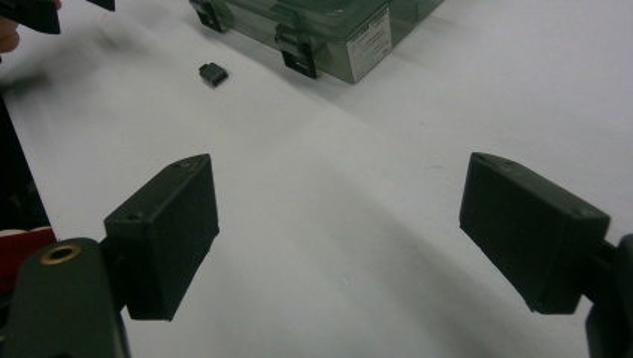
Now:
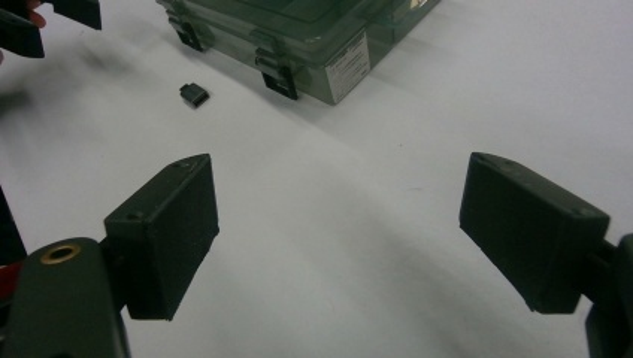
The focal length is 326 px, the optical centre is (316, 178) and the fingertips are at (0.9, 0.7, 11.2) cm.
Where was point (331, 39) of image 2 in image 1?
[354, 12]
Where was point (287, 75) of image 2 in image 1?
[307, 52]
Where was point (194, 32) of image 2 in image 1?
[214, 12]
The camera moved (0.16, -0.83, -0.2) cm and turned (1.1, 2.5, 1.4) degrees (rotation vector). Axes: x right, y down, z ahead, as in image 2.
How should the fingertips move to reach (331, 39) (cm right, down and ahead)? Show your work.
Match in image 1: (354, 12)
Lens distortion: small
Without the rotation = (354, 12) rotated by (-1.1, -2.5, -1.4) degrees = (335, 20)
Disparity in y = 20 − 39 = -19 px
Pixels from centre = 20 − 178 = -158 px
Depth = (focal length × move down − pixels from centre × move ahead) / disparity = (326 × (-0.83) − (-158) × (-0.2)) / (-19) = (-270.58 − 31.6) / (-19) = -302.18 / (-19) = 15.9 cm
Right of the camera = (x − centre x) × depth / focal length = (331 − 316) × 15.9 / 326 = 0.7 cm
Down from the camera = (y − centre y) × depth / focal length = (39 − 178) × 15.9 / 326 = -6.8 cm
Offset = (right, down, depth) − fingertips = (0.7, -6.8, 15.9) − (0.9, 0.7, 11.2) = (-0.2, -7.5, 4.7) cm
Between the fingers? no
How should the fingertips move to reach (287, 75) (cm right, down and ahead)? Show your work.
Match in image 1: (307, 52)
Lens distortion: small
Without the rotation = (307, 52) rotated by (-1.1, -2.5, -1.4) degrees = (290, 59)
Disparity in y = 59 − 75 = -16 px
Pixels from centre = 59 − 178 = -119 px
Depth = (focal length × move down − pixels from centre × move ahead) / disparity = (326 × (-0.83) − (-119) × (-0.2)) / (-16) = (-270.58 − 23.8) / (-16) = -294.38 / (-16) = 18.4 cm
Right of the camera = (x − centre x) × depth / focal length = (287 − 316) × 18.4 / 326 = -1.6 cm
Down from the camera = (y − centre y) × depth / focal length = (75 − 178) × 18.4 / 326 = -5.8 cm
Offset = (right, down, depth) − fingertips = (-1.6, -5.8, 18.4) − (0.9, 0.7, 11.2) = (-2.5, -6.5, 7.2) cm
Between the fingers? no
